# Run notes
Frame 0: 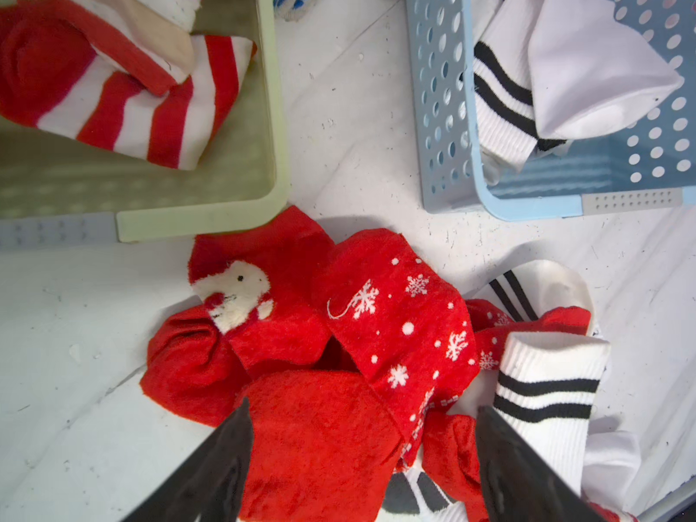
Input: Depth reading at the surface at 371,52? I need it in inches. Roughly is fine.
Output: That's 9 inches.
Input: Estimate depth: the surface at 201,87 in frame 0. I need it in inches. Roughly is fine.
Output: Looks like 7 inches.
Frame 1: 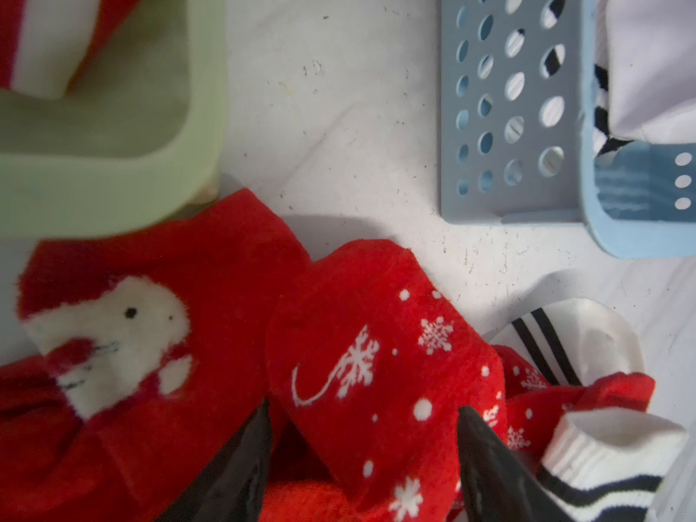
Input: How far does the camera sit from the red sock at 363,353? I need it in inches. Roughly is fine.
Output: Its depth is about 4 inches.
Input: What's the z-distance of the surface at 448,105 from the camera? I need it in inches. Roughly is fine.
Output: About 6 inches from the camera.
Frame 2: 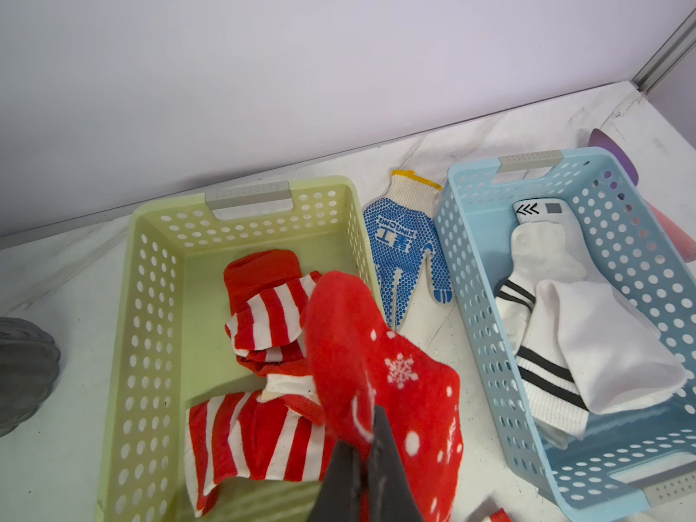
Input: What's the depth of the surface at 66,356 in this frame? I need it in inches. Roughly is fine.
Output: Its depth is about 12 inches.
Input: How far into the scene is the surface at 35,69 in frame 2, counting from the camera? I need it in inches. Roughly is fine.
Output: The surface at 35,69 in frame 2 sits about 10 inches away.
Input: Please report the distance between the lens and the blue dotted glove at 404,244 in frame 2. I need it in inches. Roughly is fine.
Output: Approximately 14 inches.
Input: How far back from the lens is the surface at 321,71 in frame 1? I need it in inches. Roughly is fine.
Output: 5 inches from the camera.
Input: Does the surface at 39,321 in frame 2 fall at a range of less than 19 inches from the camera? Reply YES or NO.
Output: YES
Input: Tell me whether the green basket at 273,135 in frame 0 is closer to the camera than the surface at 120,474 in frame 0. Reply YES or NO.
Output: YES
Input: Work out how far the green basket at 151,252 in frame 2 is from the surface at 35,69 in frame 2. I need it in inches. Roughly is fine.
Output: About 6 inches apart.
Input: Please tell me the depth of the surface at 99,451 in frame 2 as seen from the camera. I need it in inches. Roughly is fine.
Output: Its depth is about 11 inches.
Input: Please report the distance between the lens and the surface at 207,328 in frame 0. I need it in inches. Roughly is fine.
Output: Maybe 7 inches.
